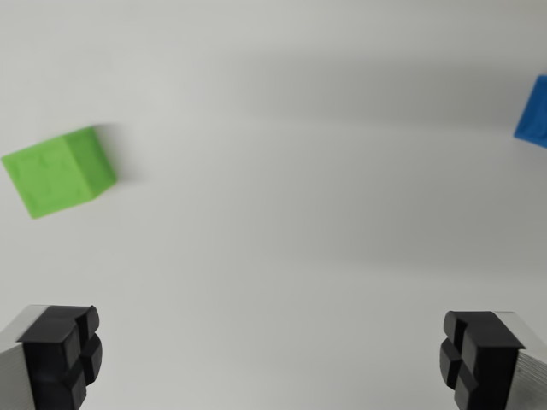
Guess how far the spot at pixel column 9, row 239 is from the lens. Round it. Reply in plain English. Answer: Measured from the camera, the spot at pixel column 9, row 239 is 41 cm away.
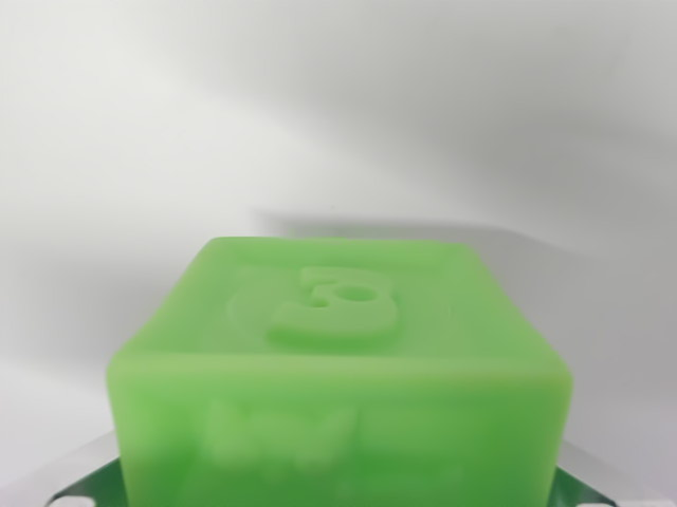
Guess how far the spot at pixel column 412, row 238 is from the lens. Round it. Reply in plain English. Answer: Measured from the camera, the spot at pixel column 412, row 238 is 14 cm away.
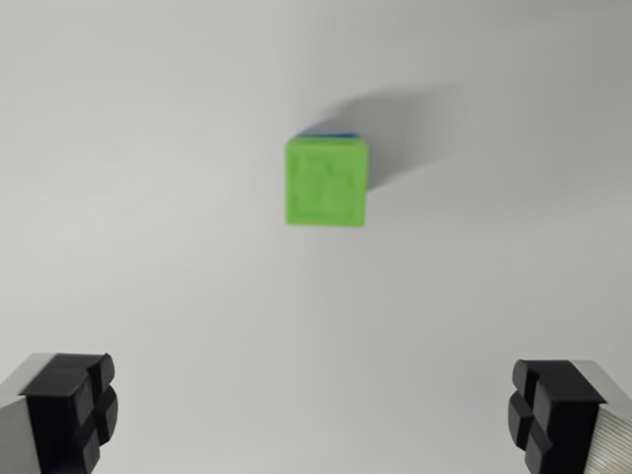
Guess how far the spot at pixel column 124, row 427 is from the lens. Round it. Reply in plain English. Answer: Measured from the camera, the spot at pixel column 124, row 427 is 51 cm away.
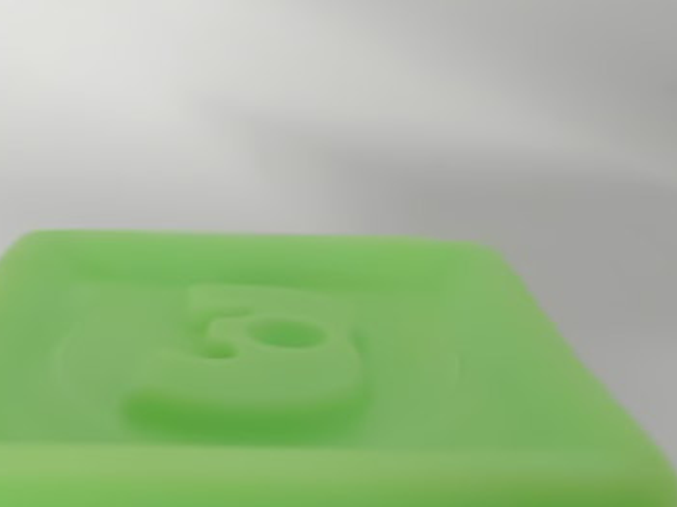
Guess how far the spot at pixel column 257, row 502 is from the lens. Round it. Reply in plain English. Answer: Measured from the camera, the spot at pixel column 257, row 502 is 7 cm away.
